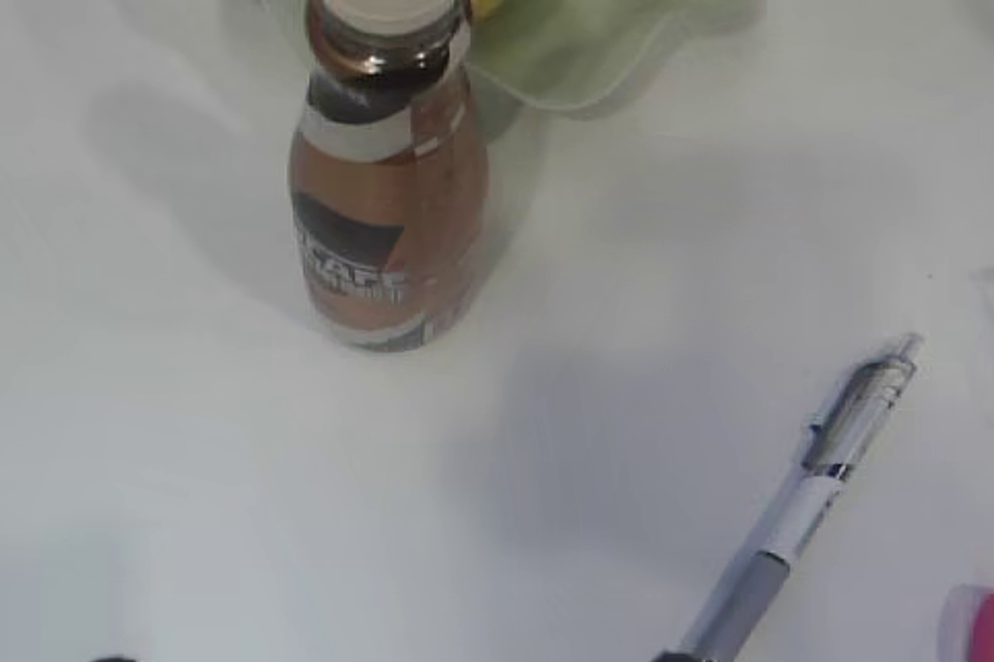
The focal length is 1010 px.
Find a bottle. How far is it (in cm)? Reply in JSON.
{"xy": [386, 163], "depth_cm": 25.3}
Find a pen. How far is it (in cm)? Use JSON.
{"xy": [854, 421], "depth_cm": 33.5}
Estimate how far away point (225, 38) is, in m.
0.390
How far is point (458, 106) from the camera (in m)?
0.250
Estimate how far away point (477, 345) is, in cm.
35.3
